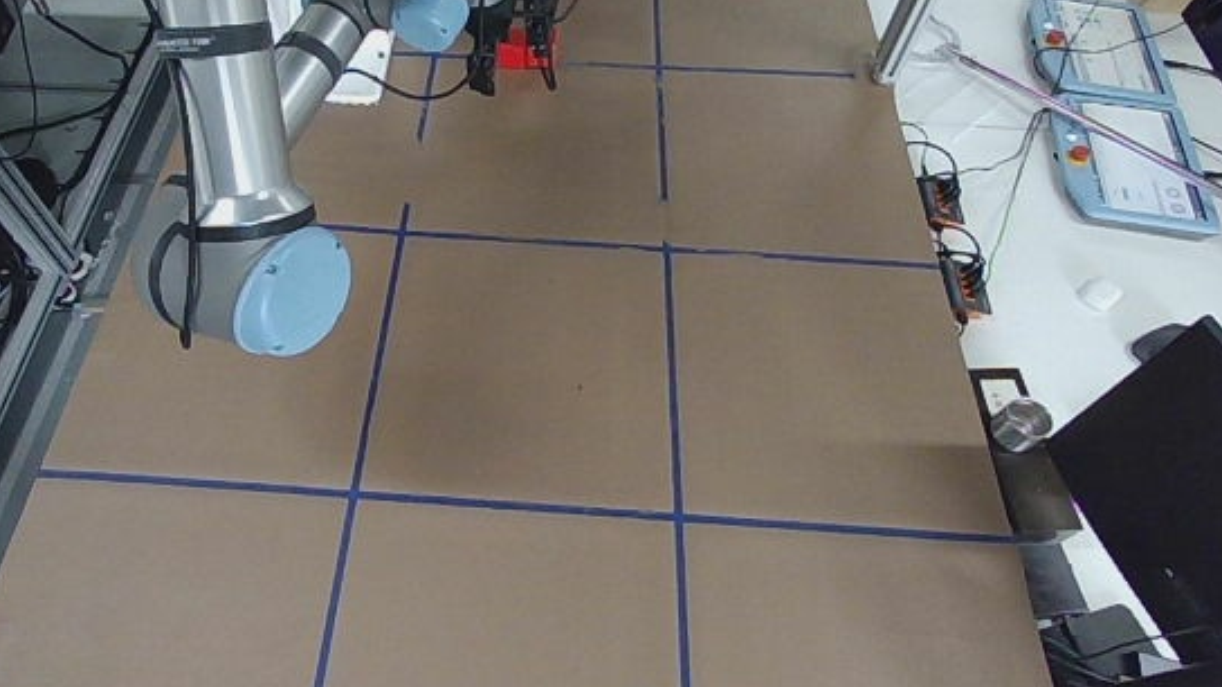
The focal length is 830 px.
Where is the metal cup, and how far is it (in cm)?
(1020, 423), 108.9 cm
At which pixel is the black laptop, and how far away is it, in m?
(1148, 470), 0.858 m
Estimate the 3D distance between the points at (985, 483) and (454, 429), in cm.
66.6
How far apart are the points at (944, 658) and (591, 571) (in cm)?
39.6
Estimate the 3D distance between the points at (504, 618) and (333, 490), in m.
0.260
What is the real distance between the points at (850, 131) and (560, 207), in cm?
51.5
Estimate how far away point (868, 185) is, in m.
1.308
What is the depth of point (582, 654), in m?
0.919
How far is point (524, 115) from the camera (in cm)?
139.5
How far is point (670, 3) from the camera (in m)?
1.566
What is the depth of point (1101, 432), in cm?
92.7
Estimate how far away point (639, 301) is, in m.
1.185
